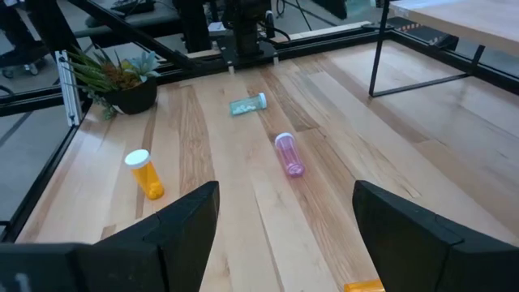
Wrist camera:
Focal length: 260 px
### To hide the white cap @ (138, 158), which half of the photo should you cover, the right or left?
left

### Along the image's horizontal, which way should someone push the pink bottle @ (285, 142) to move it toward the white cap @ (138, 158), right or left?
left

